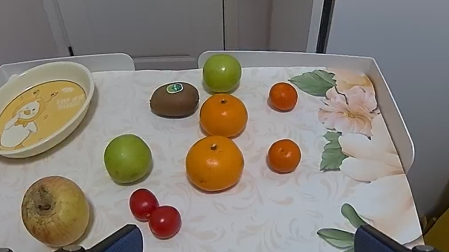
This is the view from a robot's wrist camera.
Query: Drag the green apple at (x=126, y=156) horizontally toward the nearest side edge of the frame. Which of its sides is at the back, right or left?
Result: right
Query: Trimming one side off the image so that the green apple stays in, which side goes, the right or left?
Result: right
